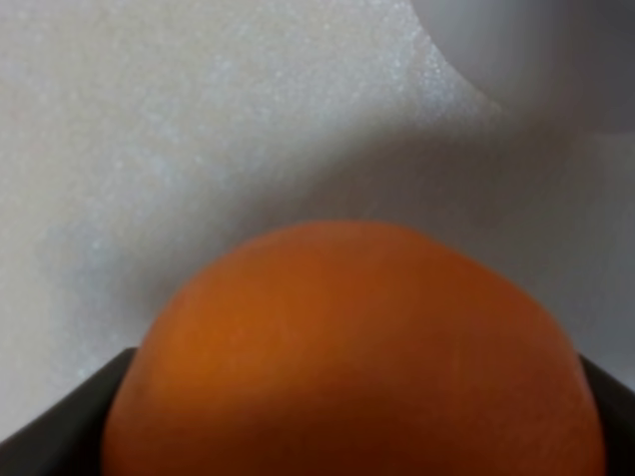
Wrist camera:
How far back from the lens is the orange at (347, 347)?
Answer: 7.2 cm
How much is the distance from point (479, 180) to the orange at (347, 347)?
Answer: 9.0 cm
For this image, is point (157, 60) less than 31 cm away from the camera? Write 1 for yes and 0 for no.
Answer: 1
